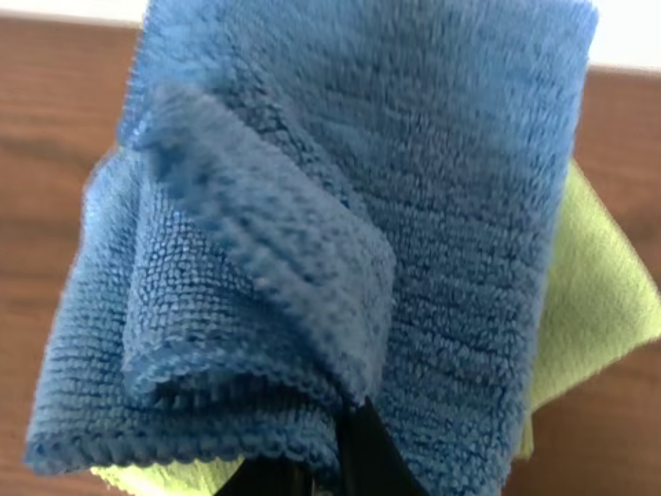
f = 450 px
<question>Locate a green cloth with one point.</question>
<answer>(602, 303)</answer>
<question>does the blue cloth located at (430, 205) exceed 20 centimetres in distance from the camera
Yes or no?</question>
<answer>no</answer>
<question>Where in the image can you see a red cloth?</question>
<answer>no red cloth in view</answer>
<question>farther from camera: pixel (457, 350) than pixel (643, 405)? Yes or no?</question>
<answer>no</answer>
